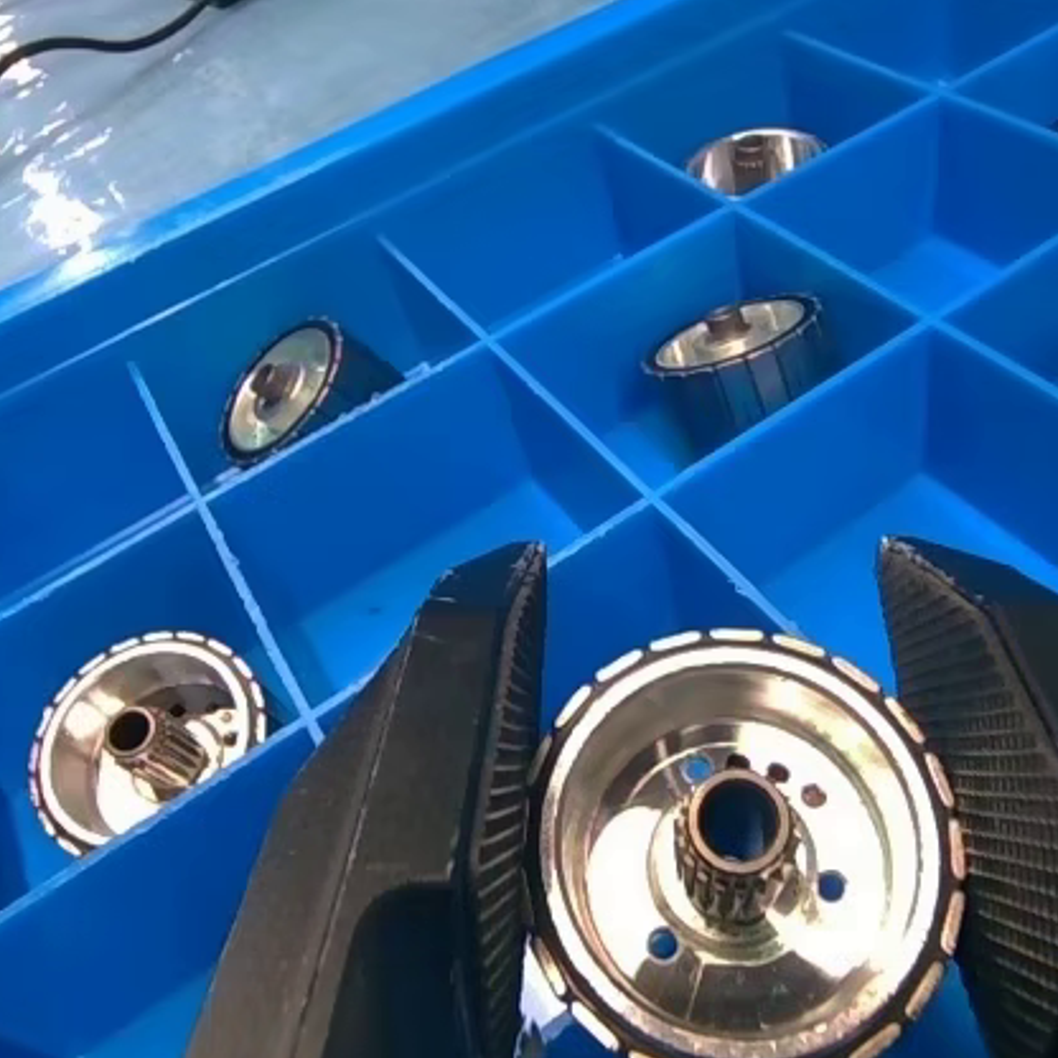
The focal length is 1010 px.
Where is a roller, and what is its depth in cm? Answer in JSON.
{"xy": [748, 746], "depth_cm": 9.1}
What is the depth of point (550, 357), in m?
0.19
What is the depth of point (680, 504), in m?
0.15
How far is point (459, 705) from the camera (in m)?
0.07
